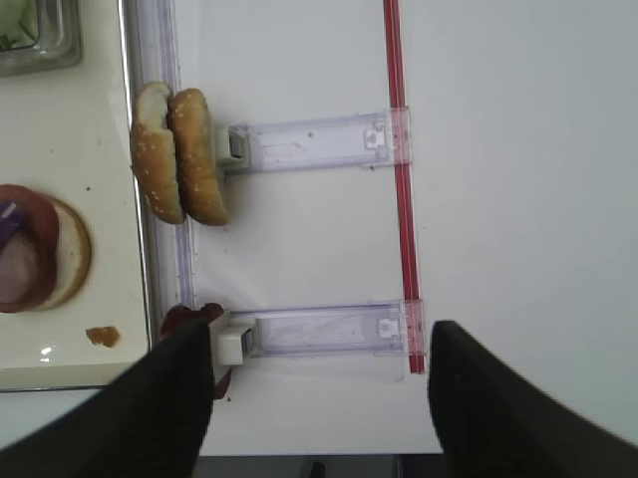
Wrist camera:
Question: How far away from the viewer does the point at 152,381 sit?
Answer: Approx. 3 inches

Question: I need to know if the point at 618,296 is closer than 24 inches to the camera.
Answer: Yes

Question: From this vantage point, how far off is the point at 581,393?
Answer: Approx. 13 inches

